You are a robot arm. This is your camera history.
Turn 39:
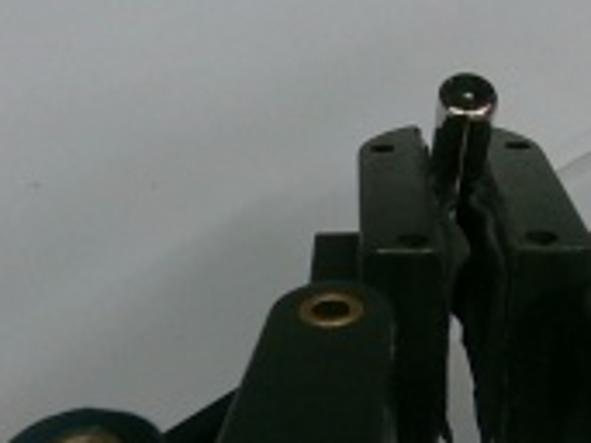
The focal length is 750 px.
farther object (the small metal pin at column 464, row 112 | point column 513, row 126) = Point column 513, row 126.
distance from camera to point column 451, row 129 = 3.7 in.
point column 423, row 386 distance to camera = 3.2 in.
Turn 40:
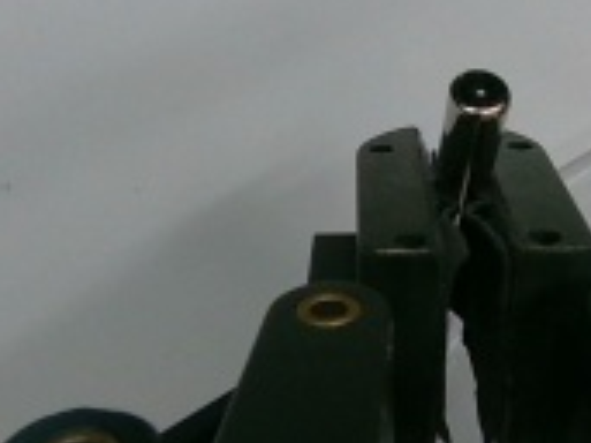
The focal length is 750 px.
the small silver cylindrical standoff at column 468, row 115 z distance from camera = 3.5 in.
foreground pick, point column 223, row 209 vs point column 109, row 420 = Point column 109, row 420.
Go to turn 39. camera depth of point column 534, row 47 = 6.5 in.
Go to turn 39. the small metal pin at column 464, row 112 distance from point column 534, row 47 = 3.3 in.
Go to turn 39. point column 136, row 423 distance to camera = 2.7 in.
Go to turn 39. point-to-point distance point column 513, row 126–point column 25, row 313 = 4.0 in.
